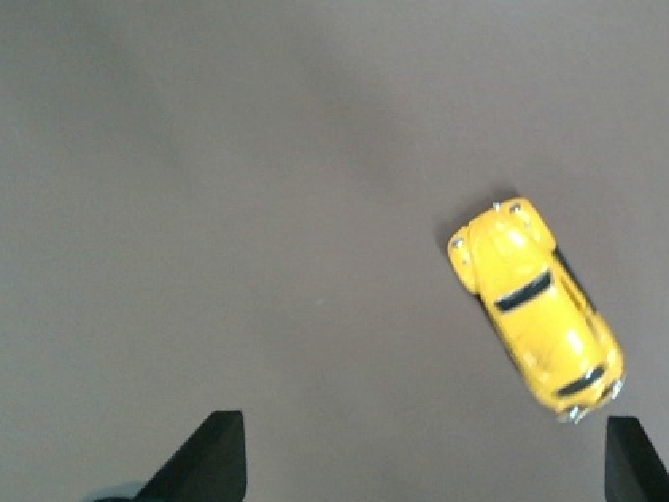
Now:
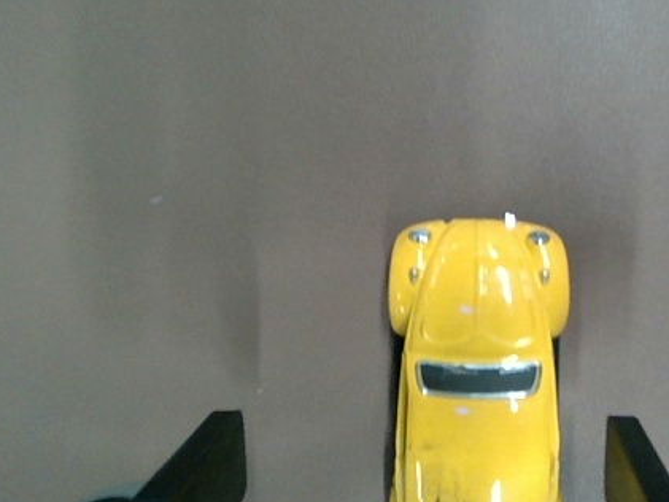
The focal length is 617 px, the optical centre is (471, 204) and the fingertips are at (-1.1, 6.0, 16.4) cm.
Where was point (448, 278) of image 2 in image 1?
[483, 253]
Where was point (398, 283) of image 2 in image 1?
[461, 271]
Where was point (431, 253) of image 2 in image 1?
[468, 246]
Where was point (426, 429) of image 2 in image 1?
[514, 330]
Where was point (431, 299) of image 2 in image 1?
[481, 268]
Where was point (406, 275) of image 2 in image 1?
[462, 265]
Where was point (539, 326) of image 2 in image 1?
[539, 251]
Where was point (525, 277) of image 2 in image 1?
[519, 231]
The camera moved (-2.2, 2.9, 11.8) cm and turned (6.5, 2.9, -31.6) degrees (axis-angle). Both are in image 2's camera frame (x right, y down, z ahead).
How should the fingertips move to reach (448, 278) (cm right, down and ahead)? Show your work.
Same point in image 1: (483, 253)
Lens distortion: too large to triangulate
Estimated depth ≈ 14.7 cm
Right of the camera = (x - centre x) · depth / focal length = (448 - 471) · 14.7 / 617 = -0.5 cm
Down from the camera = (y - centre y) · depth / focal length = (278 - 204) · 14.7 / 617 = 1.8 cm
Offset = (right, down, depth) - fingertips = (-0.5, 1.8, 14.7) - (-1.1, 6.0, 16.4) = (0.6, -4.2, -1.7) cm
If I closed now, would that point be between the fingertips? no
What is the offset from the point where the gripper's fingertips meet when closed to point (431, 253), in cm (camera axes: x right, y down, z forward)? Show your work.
Same point in image 1: (468, 246)
Lens distortion: small
Corrected for the turn = (468, 246) rotated by (-6.5, -2.9, 31.6) degrees = (397, 297)
Disparity in y = 297 - 253 = 44 px
Pixels from centre = 297 - 204 = 93 px
Depth = (focal length · move down - pixels from centre · move ahead) / disparity = (617 · 2.9 - 93 · 11.8) / 44 = (1789.3 - 1097.4) / 44 = 691.9 / 44 = 15.7 cm
Right of the camera = (x - centre x) · depth / focal length = (431 - 471) · 15.7 / 617 = -1.0 cm
Down from the camera = (y - centre y) · depth / focal length = (253 - 204) · 15.7 / 617 = 1.2 cm
Offset = (right, down, depth) - fingertips = (-1.0, 1.2, 15.7) - (-1.1, 6.0, 16.4) = (0.1, -4.8, -0.7) cm
If I closed now, would that point be between the fingertips? no
